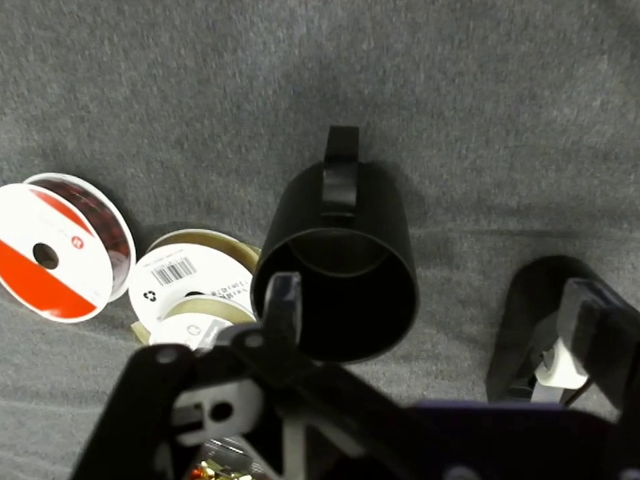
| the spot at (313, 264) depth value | 13.2 inches. |
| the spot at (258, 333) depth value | 4.6 inches. |
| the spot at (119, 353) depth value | 16.4 inches. |
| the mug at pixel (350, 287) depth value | 12.7 inches. |
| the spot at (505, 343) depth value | 13.5 inches. |
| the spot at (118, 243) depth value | 13.2 inches. |
